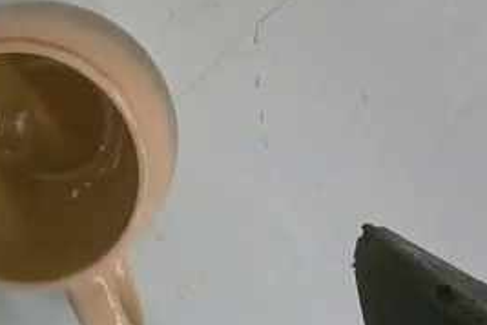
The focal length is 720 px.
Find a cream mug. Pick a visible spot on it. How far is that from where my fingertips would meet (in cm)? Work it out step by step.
Where the fingertips would meet: pixel (148, 244), depth ≈ 14.9 cm
Cream mug: pixel (31, 139), depth ≈ 31.0 cm
Ahead = object depth - fingertip depth = 31.0 - 14.9 = 16.1 cm
Right of the fingertips ≈ -5.3 cm
Down from the fingertips ≈ -2.6 cm
Total distance = √(ahead² + right² + down²) = √(16.1² + (-5.3)² + (-2.6)²) = 17.1 cm
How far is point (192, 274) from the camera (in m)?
0.33
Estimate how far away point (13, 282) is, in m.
0.24
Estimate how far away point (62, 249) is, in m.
0.26
